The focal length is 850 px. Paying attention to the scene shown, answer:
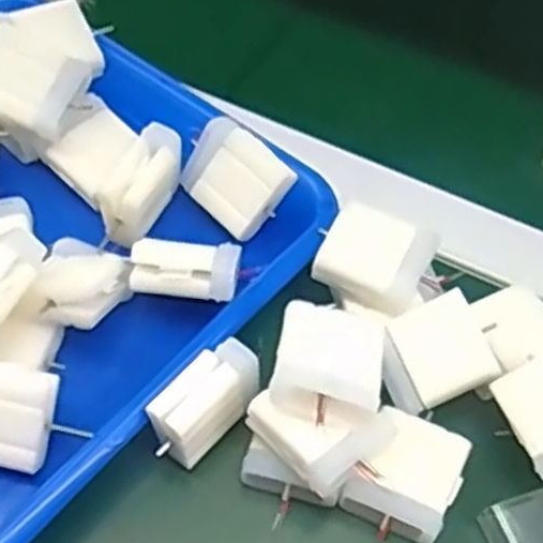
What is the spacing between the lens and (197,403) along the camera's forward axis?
13.34 inches

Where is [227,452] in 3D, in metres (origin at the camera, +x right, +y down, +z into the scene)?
(-0.019, 0.078, 0.364)

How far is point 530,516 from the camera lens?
347mm

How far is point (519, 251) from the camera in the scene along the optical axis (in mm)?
418

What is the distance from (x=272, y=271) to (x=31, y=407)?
4.83 inches

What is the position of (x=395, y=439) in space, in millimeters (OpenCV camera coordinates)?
(52, 70, 351)

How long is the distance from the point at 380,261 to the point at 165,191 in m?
0.112

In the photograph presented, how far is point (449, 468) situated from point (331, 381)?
0.068 meters

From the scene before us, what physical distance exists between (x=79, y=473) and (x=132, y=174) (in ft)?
0.459

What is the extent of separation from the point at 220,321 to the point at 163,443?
6.0 centimetres

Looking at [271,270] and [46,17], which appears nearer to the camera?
[271,270]

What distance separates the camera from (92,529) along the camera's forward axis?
341 mm

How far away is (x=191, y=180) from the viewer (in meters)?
0.428

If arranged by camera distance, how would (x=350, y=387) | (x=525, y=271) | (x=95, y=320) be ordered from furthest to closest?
(x=525, y=271) → (x=95, y=320) → (x=350, y=387)

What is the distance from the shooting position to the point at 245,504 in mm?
353

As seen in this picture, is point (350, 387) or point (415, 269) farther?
point (415, 269)

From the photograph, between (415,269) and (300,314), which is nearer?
(300,314)

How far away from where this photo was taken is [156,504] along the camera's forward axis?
1.143 feet

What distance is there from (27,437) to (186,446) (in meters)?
0.066

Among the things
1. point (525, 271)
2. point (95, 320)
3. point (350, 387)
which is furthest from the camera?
point (525, 271)

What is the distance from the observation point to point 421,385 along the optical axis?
14.44 inches

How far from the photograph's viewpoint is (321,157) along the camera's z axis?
0.431 meters

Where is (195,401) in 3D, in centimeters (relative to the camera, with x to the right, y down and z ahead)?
(-3.1, 5.2, 33.9)
